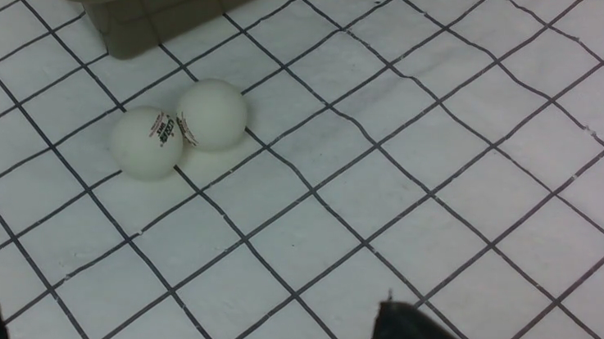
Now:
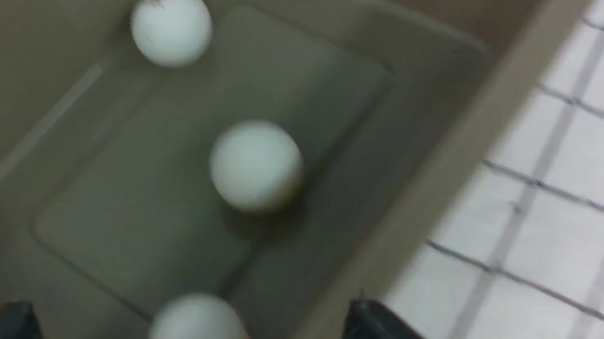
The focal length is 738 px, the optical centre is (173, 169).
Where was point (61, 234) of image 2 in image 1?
out of view
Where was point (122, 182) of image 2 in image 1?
out of view
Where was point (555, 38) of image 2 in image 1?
out of view
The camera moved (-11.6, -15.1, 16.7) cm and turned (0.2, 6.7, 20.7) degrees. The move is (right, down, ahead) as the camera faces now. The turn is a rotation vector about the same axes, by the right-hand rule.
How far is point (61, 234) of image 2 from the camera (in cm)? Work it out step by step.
Match in image 1: out of view, so can't triangulate
Estimated depth ~ 34.6 cm
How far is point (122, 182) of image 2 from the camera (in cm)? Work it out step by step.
Match in image 1: out of view, so can't triangulate
Estimated depth ~ 35.6 cm
